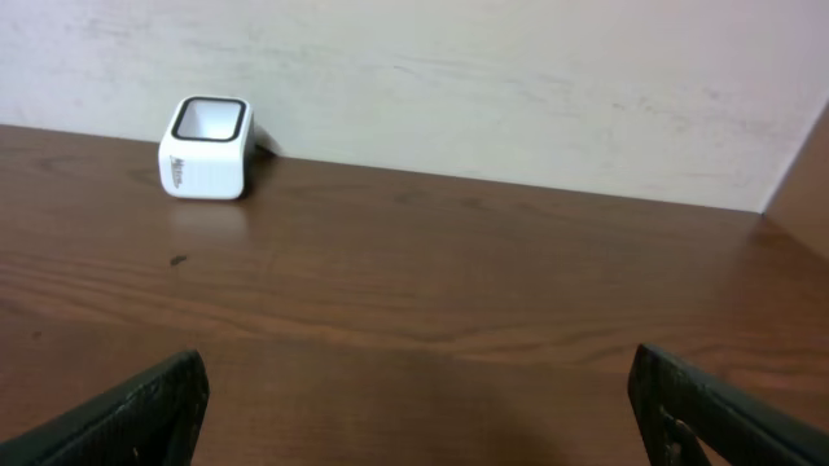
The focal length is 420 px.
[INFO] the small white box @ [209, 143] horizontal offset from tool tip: Left: 22.2 centimetres
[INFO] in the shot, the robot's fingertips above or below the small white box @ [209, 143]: Below
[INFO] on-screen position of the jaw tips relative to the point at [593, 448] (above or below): Above
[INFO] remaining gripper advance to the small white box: 38.0 centimetres
